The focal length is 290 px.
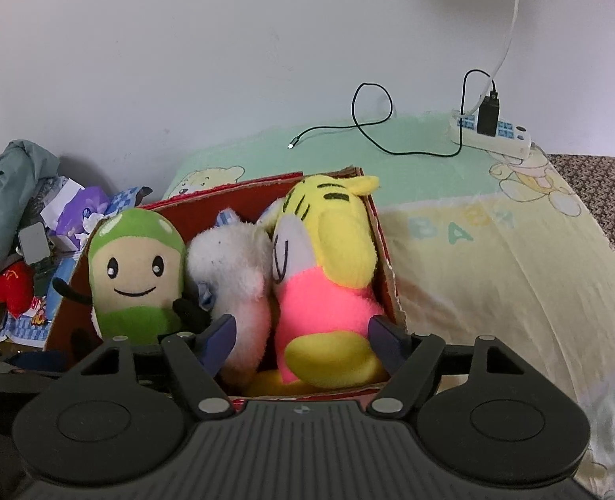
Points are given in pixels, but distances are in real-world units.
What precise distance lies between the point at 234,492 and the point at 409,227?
0.378 metres

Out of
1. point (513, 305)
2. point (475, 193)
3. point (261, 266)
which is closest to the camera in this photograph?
point (261, 266)

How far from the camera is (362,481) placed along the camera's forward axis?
0.037 m

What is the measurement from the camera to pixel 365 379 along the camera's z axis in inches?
5.63

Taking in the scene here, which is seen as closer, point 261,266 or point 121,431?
point 121,431

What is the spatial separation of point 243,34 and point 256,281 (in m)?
0.516

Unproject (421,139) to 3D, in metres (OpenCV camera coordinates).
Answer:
(0.216, -0.208, 0.511)

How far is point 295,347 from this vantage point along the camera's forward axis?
14.6cm

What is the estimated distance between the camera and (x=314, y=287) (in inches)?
7.43

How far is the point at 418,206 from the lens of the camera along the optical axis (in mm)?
400

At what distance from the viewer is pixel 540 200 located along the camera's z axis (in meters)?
0.364

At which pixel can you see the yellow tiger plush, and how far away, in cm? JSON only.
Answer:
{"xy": [328, 276], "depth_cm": 18.4}

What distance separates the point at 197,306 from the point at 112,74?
0.622 metres

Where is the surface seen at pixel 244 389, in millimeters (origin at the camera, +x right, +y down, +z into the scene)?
(-44, 97, 189)

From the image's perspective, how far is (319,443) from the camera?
4.7 centimetres

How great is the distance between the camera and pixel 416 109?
1.894 ft

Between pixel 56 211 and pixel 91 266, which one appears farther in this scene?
pixel 56 211

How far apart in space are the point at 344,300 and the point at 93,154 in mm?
787
